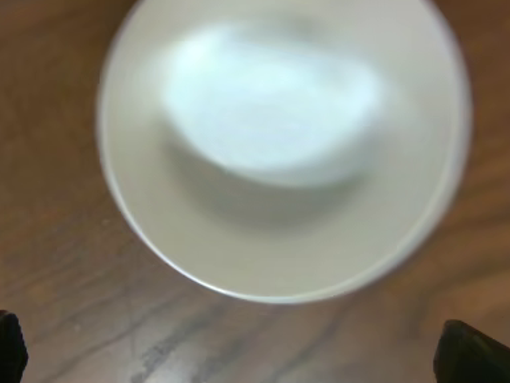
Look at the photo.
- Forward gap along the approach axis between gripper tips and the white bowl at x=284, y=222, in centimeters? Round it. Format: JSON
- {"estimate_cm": 9}
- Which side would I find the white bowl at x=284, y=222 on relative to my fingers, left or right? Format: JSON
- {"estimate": "right"}
